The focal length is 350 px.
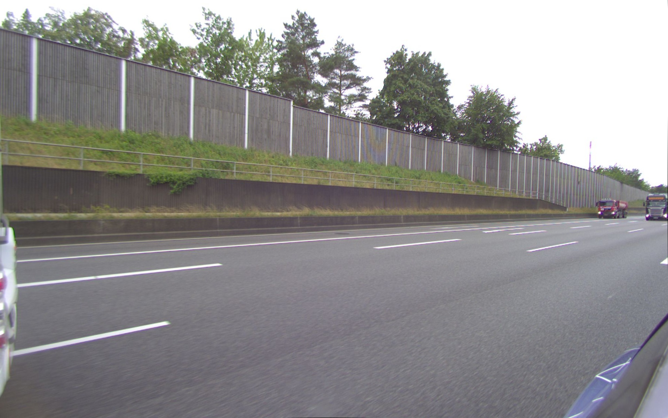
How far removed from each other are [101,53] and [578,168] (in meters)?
79.5

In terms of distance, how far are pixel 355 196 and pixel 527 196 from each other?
106ft

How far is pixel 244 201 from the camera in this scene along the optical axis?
19.7m

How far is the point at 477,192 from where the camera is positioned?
38.2 m

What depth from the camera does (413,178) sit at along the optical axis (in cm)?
3052

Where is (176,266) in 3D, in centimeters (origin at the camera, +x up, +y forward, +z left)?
(-145, 847, 375)

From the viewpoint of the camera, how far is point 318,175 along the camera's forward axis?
84.5 feet

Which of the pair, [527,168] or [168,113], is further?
[527,168]

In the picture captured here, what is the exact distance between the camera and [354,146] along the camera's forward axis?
32929 millimetres

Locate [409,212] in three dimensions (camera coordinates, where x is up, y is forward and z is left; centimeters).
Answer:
(-57, 2825, -657)

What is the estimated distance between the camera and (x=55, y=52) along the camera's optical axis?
1948 mm

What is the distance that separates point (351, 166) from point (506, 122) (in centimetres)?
2769

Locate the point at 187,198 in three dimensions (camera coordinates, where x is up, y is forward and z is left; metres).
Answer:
(0.32, 17.66, 7.28)

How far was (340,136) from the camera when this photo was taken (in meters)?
31.8

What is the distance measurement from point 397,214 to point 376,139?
10.5 m

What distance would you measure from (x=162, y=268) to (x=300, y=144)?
850 inches

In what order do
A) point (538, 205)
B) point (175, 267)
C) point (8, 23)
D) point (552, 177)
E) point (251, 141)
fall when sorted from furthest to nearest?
point (552, 177) > point (538, 205) > point (251, 141) > point (175, 267) > point (8, 23)

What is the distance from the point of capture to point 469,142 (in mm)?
45010

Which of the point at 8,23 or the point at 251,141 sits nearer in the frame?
the point at 8,23

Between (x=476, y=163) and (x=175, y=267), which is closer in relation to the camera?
(x=175, y=267)

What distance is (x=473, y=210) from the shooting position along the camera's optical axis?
35.1 metres

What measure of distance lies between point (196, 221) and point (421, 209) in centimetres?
1984

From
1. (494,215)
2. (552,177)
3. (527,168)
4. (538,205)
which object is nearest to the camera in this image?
(494,215)
